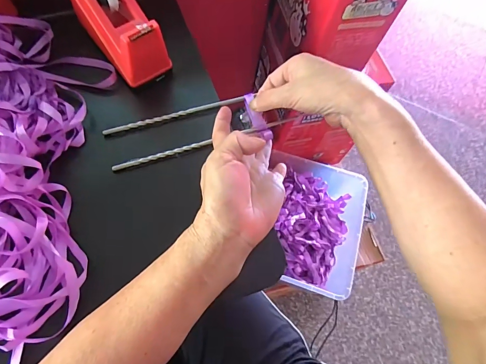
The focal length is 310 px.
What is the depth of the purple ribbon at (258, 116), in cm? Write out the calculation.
Edge pixels: (246, 94), (268, 141)
Real size ≈ 6.1 cm
Size in the image = √((268 − 246)² + (141 − 94)²) = 52 px
Distance = focal length × real size ÷ size in the image = 310 × 6.1 ÷ 52 = 36.4 cm
